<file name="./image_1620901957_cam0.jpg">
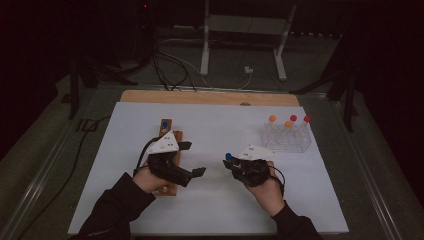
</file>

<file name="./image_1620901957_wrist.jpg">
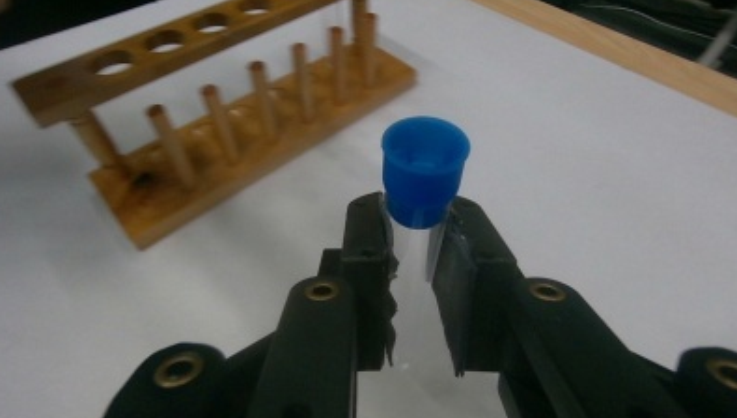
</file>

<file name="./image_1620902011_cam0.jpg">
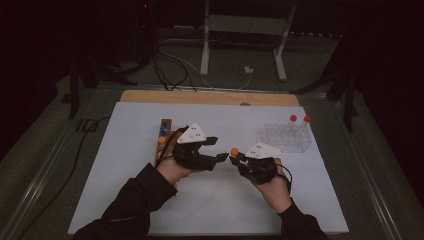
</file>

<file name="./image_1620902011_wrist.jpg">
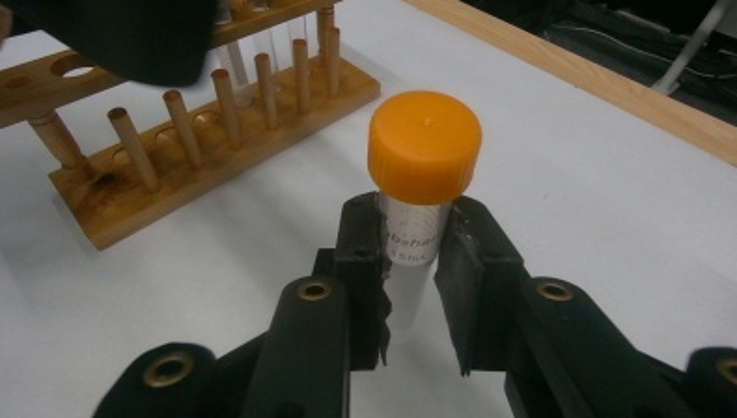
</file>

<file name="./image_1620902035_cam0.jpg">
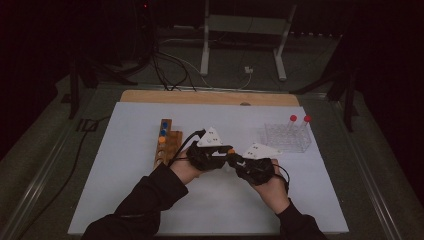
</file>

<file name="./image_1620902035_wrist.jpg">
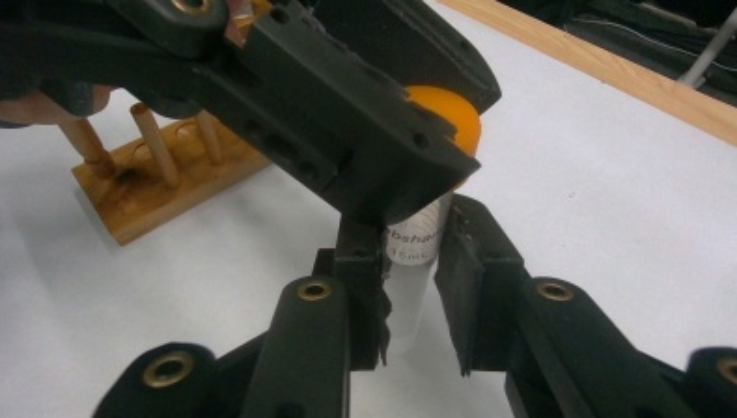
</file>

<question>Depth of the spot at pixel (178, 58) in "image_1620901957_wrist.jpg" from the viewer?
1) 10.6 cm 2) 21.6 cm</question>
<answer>2</answer>
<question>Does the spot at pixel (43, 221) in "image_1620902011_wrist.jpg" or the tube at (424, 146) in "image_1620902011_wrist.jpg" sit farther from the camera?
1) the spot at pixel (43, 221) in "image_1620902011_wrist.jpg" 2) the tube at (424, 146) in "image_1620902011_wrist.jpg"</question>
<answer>1</answer>
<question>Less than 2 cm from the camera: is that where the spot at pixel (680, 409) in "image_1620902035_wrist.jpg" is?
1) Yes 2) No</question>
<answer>2</answer>
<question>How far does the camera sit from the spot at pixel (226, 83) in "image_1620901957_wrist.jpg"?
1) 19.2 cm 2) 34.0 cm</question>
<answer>2</answer>
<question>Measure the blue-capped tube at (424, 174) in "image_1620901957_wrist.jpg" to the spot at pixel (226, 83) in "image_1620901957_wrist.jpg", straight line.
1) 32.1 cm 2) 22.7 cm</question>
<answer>1</answer>
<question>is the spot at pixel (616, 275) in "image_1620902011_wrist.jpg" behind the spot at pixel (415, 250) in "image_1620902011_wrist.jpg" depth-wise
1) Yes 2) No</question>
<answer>1</answer>
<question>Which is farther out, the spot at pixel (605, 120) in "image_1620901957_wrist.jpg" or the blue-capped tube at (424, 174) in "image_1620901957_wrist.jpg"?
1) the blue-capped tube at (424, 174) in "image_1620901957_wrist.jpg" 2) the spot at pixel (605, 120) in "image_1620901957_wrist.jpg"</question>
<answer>2</answer>
